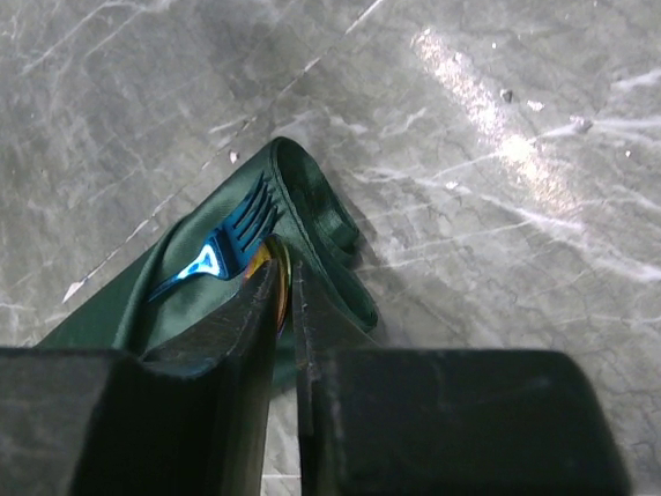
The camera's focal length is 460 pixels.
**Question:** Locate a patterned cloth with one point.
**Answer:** I'd need a view that shows the patterned cloth, and this one doesn't.

**Question:** Locate a fork with one point.
**Answer:** <224, 244>

**Question:** Locate the cloth and estimate the distance from the camera (cm).
**Answer:** <320, 230>, 16.8 centimetres

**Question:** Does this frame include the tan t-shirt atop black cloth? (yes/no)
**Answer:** no

